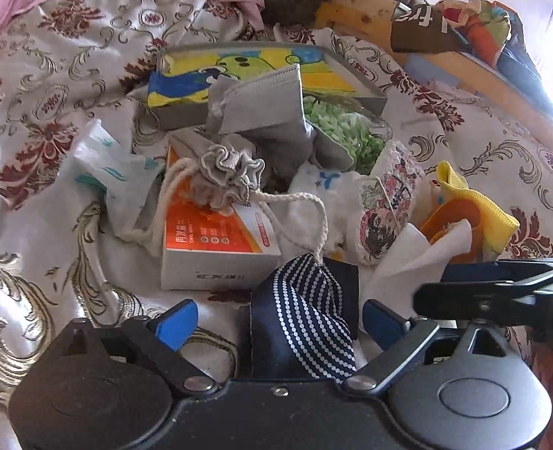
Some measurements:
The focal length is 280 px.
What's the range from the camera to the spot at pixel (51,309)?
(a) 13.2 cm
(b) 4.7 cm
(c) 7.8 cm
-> a
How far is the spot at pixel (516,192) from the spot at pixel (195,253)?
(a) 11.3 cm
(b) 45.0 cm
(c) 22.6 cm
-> b
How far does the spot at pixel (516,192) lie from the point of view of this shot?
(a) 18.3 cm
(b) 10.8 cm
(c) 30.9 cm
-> c
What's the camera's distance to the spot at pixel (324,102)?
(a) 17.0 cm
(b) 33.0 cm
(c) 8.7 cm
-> b
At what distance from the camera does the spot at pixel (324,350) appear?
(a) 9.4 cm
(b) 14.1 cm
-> b
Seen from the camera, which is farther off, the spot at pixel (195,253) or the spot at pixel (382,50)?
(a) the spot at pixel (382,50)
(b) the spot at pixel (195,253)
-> a
